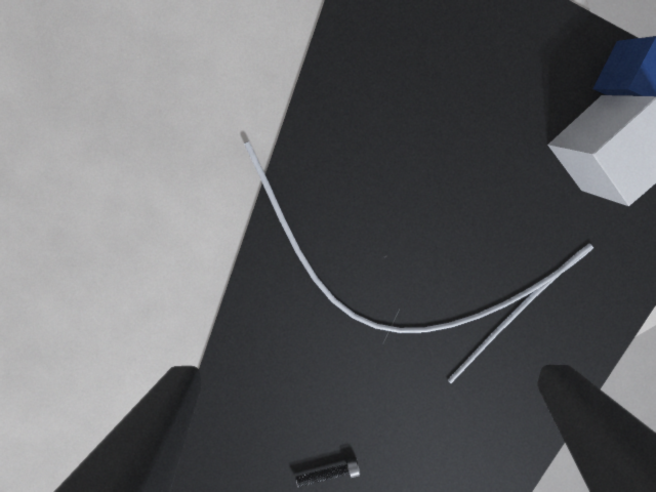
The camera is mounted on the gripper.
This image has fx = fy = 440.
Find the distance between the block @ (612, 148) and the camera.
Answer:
About 0.270 m
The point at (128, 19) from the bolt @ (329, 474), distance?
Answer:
About 0.374 m
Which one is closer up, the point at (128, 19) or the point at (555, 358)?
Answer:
The point at (128, 19)
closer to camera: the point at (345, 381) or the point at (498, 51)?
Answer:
The point at (498, 51)
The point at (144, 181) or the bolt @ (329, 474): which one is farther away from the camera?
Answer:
The bolt @ (329, 474)
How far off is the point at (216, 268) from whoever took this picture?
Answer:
About 0.318 m
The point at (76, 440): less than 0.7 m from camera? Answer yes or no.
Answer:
Yes
